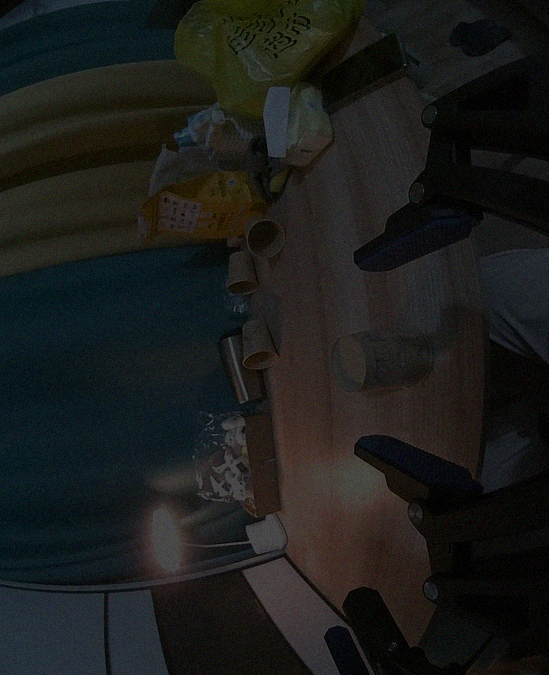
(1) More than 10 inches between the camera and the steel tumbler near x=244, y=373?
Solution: yes
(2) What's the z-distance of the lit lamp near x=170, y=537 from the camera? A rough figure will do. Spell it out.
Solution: twenty-one inches
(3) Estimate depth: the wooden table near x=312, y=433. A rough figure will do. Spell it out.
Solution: nineteen inches
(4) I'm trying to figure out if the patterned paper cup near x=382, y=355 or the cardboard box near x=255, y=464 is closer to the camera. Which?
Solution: the patterned paper cup
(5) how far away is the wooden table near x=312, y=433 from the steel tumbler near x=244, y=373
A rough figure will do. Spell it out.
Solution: nine inches
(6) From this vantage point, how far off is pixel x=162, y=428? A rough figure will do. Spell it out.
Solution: twenty-five inches
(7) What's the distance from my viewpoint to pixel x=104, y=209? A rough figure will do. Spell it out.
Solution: twenty-three inches
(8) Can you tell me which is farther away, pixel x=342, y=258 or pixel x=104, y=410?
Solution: pixel x=104, y=410
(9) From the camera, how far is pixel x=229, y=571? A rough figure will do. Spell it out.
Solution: twenty-two inches
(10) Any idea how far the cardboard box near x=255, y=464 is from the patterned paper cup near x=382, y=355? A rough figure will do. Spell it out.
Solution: nineteen inches
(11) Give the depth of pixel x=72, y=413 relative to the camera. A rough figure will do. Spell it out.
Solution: twenty-one inches
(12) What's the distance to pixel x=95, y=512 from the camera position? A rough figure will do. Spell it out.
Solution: twenty inches
